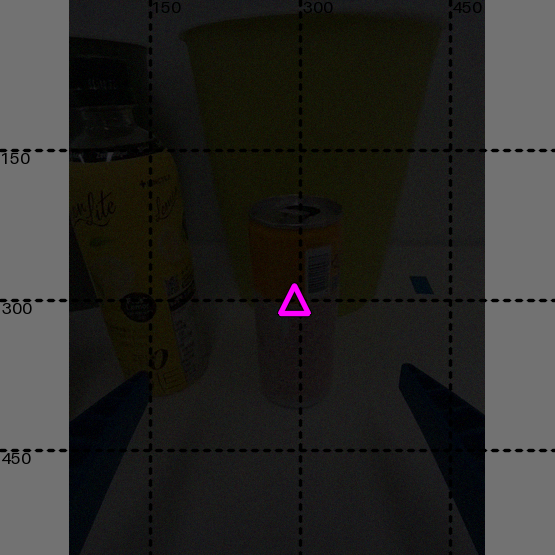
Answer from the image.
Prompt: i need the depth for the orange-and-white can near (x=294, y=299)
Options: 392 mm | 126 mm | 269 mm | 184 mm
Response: 184 mm

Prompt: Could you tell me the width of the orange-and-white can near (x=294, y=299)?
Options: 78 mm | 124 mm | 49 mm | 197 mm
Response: 49 mm

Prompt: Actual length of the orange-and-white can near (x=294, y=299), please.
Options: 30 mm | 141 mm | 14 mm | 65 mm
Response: 141 mm

